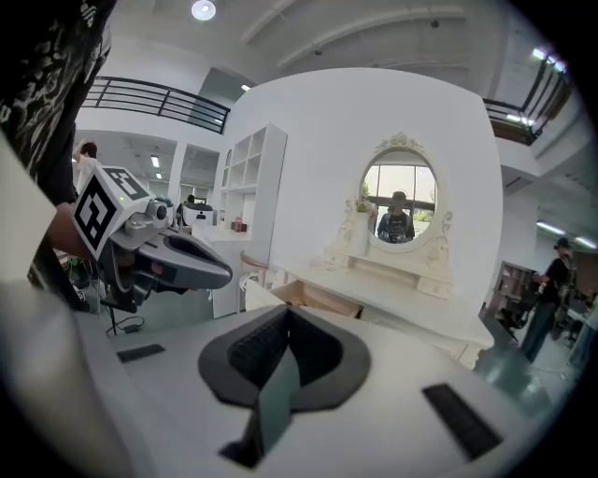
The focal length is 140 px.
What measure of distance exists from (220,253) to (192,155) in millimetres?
3517

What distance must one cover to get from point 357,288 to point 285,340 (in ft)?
1.703

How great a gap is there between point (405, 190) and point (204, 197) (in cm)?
433.8

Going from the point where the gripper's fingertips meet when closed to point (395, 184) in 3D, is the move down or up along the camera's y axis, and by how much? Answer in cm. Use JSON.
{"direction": "up", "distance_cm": 37.6}

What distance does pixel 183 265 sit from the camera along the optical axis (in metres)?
0.122

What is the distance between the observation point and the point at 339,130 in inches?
35.88

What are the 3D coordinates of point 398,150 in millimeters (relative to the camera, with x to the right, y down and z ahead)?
(640, -534, 658)

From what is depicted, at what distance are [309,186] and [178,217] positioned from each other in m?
2.612

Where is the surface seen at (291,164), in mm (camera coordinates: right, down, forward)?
(-12, -708, 1263)

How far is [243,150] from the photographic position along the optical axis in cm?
153.3

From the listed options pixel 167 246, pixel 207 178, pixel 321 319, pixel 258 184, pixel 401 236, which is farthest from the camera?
pixel 207 178

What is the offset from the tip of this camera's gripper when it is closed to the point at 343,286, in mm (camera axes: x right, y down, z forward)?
(208, 140, 426)

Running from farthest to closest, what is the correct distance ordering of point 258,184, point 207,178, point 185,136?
1. point 207,178
2. point 185,136
3. point 258,184

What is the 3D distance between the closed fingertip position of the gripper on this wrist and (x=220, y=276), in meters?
0.087

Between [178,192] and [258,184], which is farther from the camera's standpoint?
[178,192]

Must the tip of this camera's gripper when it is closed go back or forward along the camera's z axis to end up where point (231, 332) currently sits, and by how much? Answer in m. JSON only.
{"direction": "back", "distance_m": 0.042}

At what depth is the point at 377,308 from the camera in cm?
40.9

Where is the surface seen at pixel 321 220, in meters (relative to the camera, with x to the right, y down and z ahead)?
(0.217, -0.133, 1.050)

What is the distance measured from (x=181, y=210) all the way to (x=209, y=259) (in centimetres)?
285.0

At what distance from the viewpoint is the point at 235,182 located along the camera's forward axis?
1.569 m

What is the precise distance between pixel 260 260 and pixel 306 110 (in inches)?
62.76

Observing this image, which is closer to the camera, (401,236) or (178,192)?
(401,236)

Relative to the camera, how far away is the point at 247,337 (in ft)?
0.213

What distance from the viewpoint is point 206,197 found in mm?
3544

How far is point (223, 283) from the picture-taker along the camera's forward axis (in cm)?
15.2

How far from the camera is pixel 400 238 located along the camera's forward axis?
693 millimetres

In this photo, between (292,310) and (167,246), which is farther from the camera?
(167,246)
